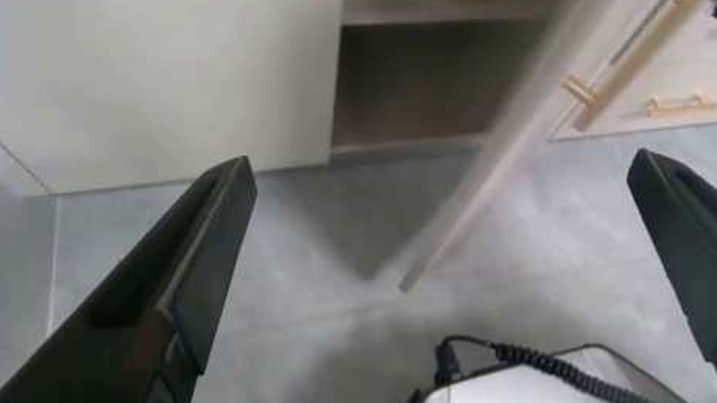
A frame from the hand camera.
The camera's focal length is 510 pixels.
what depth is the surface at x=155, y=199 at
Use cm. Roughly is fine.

~88 centimeters.

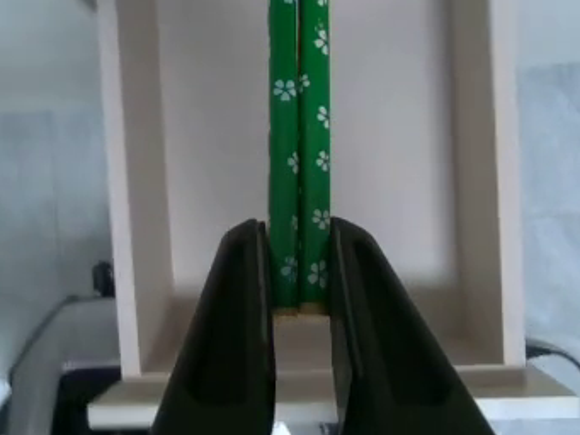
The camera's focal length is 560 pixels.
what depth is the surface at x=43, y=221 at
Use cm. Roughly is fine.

~102 centimeters.

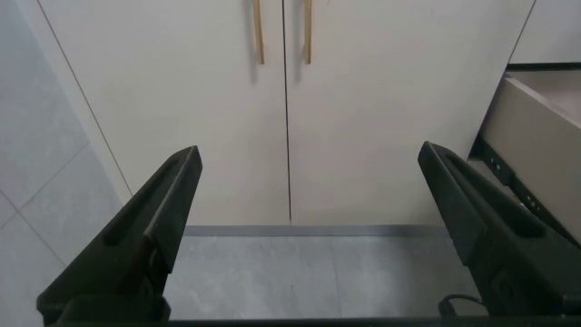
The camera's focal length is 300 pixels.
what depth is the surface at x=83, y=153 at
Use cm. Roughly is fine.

~63 centimeters.

